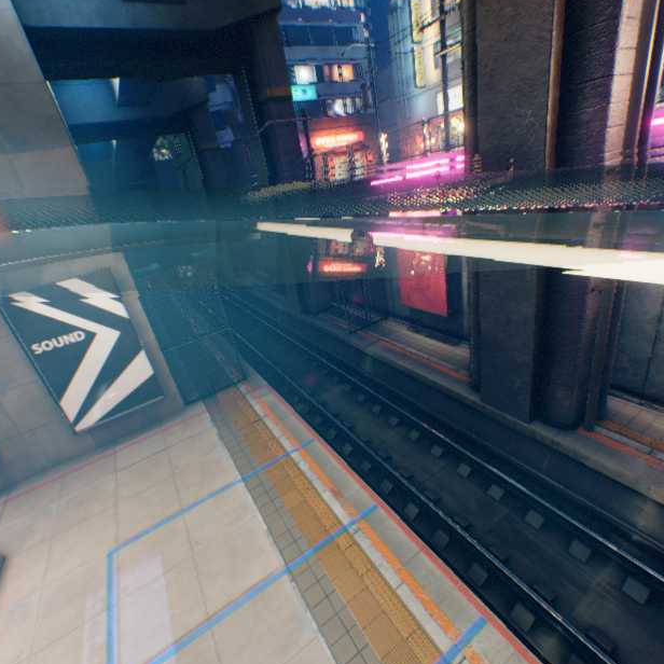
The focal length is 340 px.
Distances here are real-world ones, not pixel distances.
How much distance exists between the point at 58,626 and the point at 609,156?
1402cm

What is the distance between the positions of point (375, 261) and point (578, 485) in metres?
12.0

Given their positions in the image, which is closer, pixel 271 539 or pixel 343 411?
pixel 271 539

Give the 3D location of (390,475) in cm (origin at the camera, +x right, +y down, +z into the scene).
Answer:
(171, 419, 996)

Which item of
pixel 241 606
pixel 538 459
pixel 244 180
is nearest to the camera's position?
pixel 241 606

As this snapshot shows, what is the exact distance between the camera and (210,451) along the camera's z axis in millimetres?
10759

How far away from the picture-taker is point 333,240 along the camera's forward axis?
280cm

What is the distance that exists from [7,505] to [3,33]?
12.6 metres

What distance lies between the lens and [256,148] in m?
17.8

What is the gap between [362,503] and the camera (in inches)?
317

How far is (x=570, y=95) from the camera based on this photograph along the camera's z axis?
6348 mm

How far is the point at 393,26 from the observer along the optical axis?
87.4 ft

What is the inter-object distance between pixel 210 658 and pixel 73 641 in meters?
2.86

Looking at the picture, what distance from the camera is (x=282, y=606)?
634cm

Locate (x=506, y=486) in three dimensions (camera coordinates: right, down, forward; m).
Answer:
(4.57, 4.06, 8.95)

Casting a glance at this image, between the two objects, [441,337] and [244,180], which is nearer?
[441,337]

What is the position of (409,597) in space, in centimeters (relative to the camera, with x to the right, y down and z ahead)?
(138, 474, 610)

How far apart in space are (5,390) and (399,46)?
33.2 meters

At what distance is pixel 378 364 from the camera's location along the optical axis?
14886 millimetres

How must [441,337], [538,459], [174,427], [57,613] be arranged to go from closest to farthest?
[57,613] < [538,459] < [174,427] < [441,337]

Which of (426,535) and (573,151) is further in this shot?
(426,535)

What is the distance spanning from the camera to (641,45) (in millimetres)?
5630

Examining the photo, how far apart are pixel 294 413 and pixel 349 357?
5518 mm
